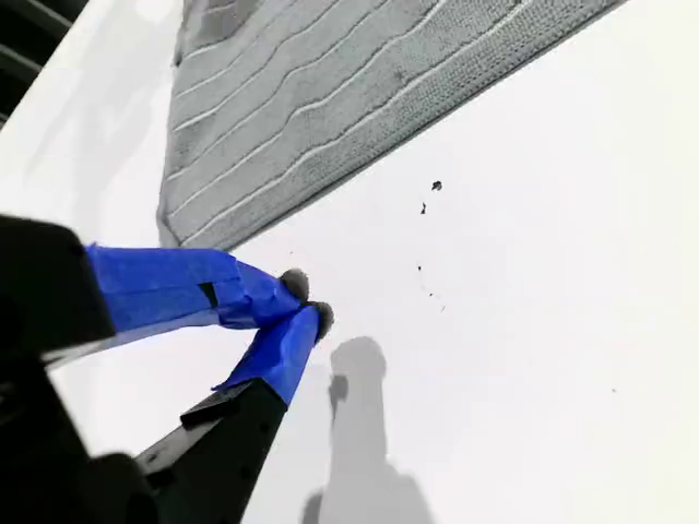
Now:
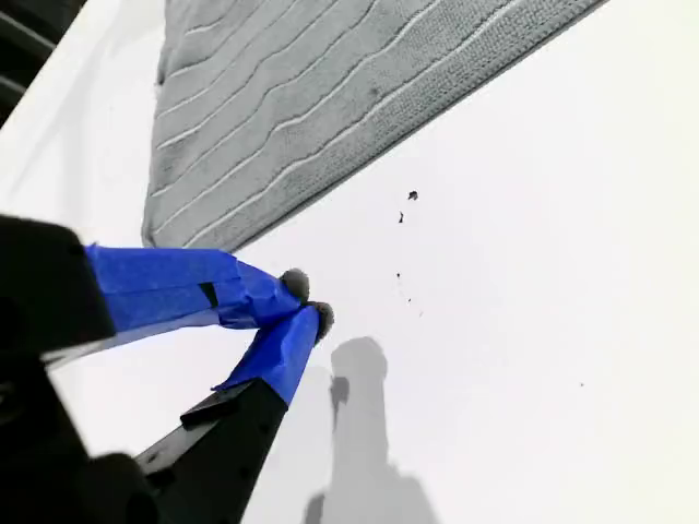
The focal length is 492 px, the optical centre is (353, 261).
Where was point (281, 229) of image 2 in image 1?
[298, 216]
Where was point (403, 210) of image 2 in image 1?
[426, 200]
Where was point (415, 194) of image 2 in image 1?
[439, 185]
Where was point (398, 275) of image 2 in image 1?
[419, 268]
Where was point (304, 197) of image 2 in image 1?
[323, 183]
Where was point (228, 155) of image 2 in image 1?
[246, 139]
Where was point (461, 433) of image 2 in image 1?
[482, 434]
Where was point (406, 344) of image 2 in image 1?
[427, 339]
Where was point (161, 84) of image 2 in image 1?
[177, 65]
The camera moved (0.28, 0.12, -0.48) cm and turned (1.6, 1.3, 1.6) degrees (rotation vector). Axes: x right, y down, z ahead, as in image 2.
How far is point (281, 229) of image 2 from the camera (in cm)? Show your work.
Match in image 1: (298, 216)
Lens distortion: small
Without the rotation = (298, 216) rotated by (-1.6, -1.3, -1.6) degrees = (286, 231)
Parallax in x = 286 − 281 = 5 px, too small to triangulate
Estimated depth ≈ 19.9 cm
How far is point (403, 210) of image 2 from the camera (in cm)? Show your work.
Match in image 1: (426, 200)
Lens distortion: small
Without the rotation = (426, 200) rotated by (-1.6, -1.3, -1.6) degrees = (413, 212)
Parallax in x = 413 − 403 = 10 px
Pixels from centre = 413 − 353 = 60 px
Depth = (focal length × move right − pixels from centre × move ahead) ÷ parallax = (492 × 0.28 − 60 × (-0.48)) ÷ 10 = (137.76 − (-28.8)) ÷ 10 = 166.56 ÷ 10 = 16.7 cm
